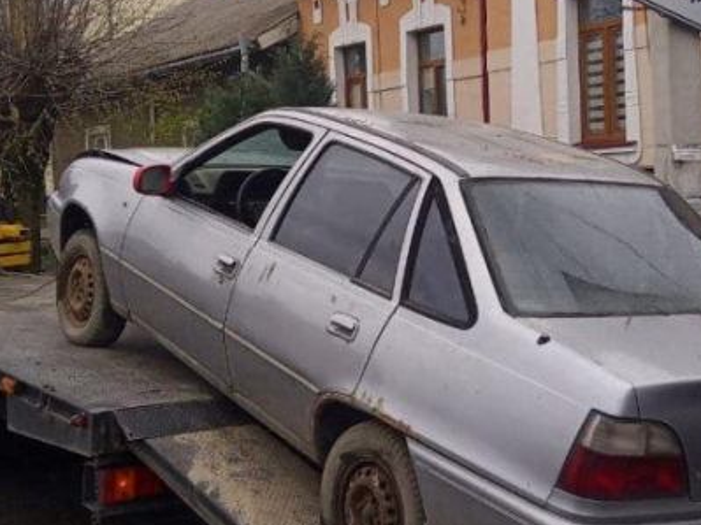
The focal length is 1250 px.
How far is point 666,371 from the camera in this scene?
11.7ft

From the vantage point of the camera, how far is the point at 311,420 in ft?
14.7

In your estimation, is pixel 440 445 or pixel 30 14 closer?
pixel 440 445

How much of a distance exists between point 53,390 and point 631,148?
8727 mm

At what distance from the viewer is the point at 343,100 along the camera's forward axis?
59.5 ft

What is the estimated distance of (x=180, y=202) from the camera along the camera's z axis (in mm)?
5695

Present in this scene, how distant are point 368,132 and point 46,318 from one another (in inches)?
115

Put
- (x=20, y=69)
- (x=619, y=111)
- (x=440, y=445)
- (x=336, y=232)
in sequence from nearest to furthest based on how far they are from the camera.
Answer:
1. (x=440, y=445)
2. (x=336, y=232)
3. (x=619, y=111)
4. (x=20, y=69)

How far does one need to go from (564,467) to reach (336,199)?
1710mm

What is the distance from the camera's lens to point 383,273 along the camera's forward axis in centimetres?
437

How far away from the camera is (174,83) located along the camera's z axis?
20.5m

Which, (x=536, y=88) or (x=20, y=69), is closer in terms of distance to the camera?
(x=536, y=88)

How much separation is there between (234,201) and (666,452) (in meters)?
2.69

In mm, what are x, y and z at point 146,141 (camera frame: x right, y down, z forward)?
(-3316, -1972, 20425)

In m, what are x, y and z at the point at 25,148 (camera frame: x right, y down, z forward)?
(-4.67, -1.64, 18.04)

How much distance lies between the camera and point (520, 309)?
3906 mm

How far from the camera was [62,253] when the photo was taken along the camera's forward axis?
656 centimetres

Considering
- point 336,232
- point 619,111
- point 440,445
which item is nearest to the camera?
point 440,445

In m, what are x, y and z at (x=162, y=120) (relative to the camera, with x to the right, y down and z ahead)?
(-2.99, -2.26, 19.94)

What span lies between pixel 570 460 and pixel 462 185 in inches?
48.6

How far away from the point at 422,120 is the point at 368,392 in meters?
1.62

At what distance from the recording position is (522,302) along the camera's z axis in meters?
3.95

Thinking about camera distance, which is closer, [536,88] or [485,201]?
[485,201]
